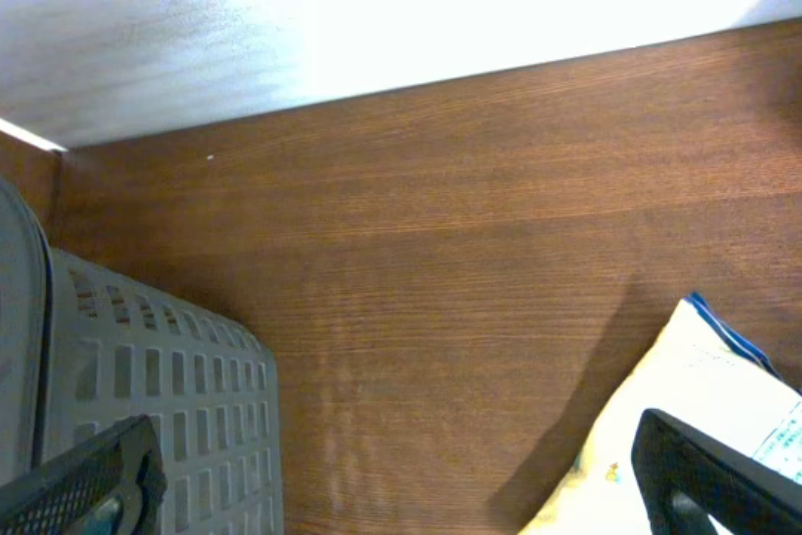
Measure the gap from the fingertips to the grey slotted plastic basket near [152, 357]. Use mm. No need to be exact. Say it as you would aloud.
two hundred thirty-eight millimetres
